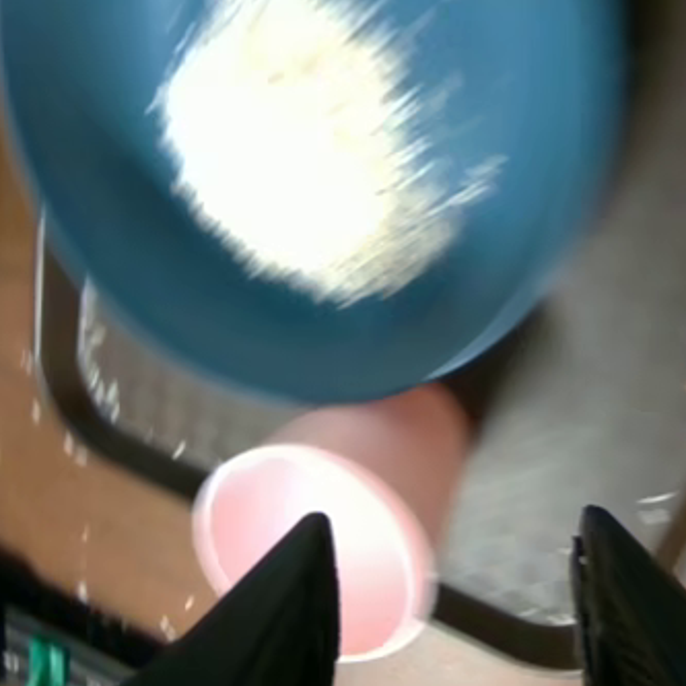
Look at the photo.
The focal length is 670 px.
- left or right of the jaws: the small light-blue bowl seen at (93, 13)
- Left.
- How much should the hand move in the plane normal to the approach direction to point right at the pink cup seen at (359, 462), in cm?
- Left: 2.6 centimetres, down: 5.1 centimetres.
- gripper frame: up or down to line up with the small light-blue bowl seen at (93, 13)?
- Up.
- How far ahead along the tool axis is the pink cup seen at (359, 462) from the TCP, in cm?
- 9.5 centimetres.
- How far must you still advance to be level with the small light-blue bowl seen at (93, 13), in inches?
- 7.4 inches.
